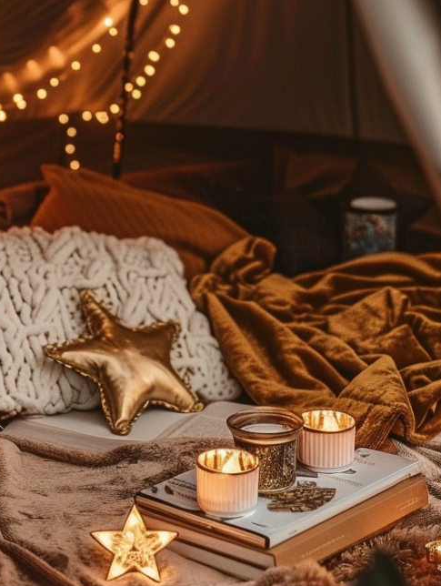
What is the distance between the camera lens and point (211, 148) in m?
2.98

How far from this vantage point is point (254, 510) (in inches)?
54.5

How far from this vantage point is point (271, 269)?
8.15 ft

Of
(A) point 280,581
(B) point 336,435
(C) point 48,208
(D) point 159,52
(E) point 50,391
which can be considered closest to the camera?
(A) point 280,581

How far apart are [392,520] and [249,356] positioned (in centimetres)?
62

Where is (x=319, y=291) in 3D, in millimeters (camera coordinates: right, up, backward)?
(208, 4, -2383)

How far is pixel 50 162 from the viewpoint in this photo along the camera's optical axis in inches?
109

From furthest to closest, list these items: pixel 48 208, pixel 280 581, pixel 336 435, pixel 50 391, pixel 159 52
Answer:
pixel 159 52, pixel 48 208, pixel 50 391, pixel 336 435, pixel 280 581

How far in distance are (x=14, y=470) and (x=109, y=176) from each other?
1.11 metres

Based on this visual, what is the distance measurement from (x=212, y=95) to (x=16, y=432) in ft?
4.43

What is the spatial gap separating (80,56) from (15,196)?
39cm

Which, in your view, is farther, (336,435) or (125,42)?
(125,42)

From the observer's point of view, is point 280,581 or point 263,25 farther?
point 263,25

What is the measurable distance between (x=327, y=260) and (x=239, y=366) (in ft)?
1.89

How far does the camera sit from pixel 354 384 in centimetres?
195

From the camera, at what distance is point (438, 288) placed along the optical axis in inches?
94.3

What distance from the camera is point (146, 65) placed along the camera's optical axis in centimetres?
281

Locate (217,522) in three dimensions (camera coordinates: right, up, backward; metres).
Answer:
(0.00, -0.27, -1.36)

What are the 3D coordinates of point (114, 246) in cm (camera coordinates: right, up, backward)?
(-20, 9, -211)

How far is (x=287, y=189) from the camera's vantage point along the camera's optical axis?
281 cm

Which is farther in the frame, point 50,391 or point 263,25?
point 263,25

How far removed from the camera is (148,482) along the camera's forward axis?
63.9 inches

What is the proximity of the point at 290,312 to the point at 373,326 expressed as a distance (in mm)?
171
